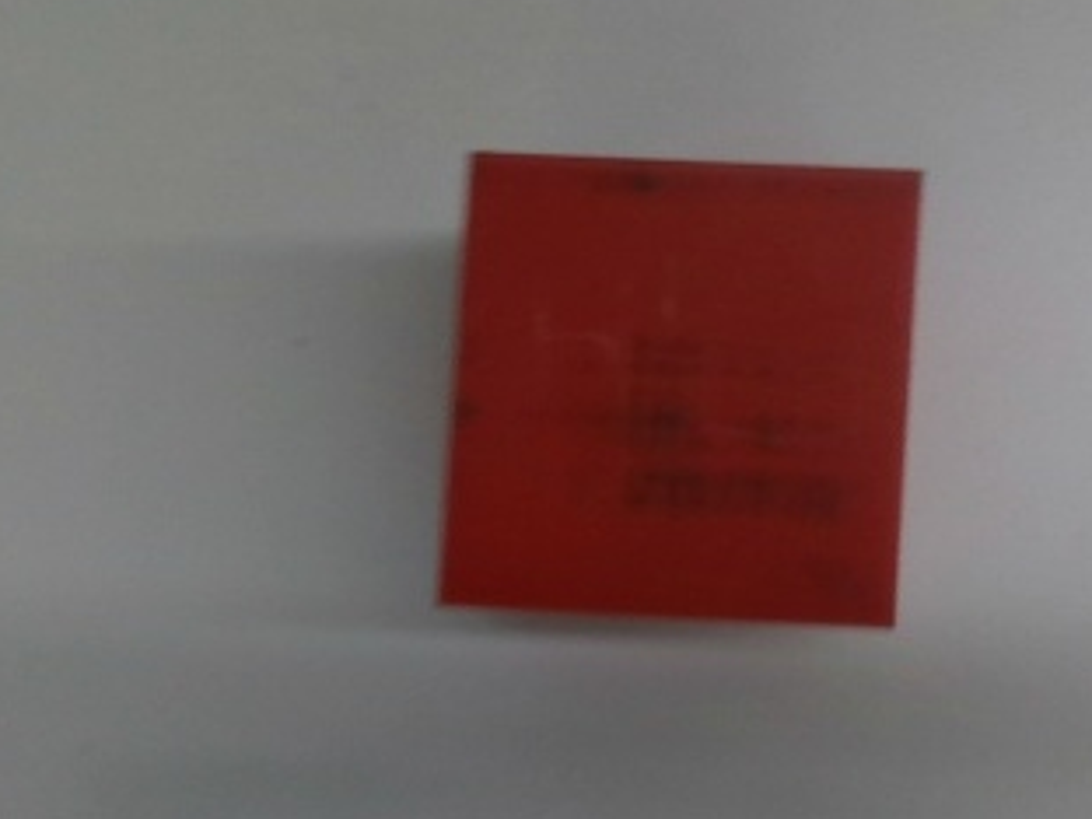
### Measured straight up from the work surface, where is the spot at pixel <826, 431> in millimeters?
54 mm

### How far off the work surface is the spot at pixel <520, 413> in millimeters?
55 mm

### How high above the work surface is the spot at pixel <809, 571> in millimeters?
54 mm

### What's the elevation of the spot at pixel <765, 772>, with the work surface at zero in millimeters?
0 mm

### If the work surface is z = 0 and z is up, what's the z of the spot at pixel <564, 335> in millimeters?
54 mm

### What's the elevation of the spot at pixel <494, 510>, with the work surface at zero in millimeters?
54 mm

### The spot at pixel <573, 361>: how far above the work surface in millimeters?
54 mm

